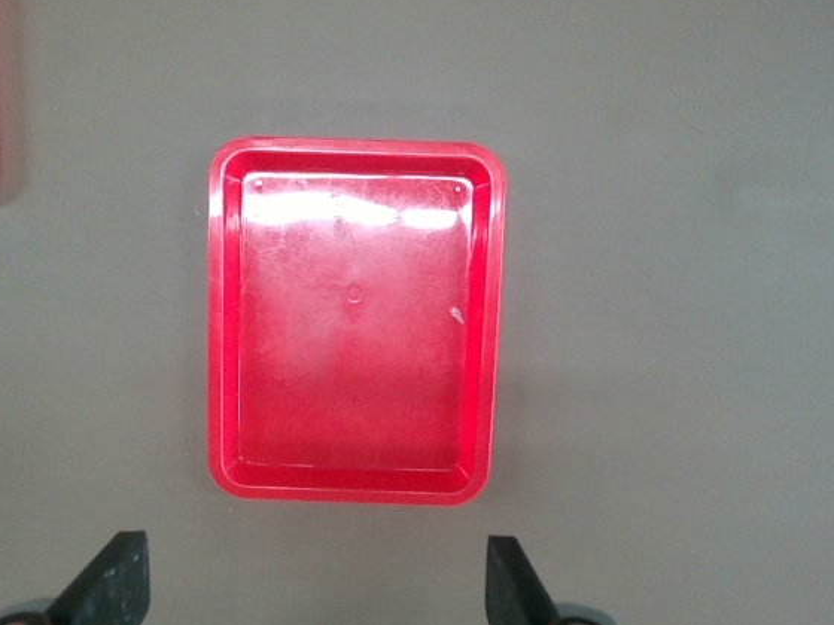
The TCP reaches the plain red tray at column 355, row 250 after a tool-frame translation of 0.9 centimeters right, 9.8 centimeters up and 39.8 centimeters forward.
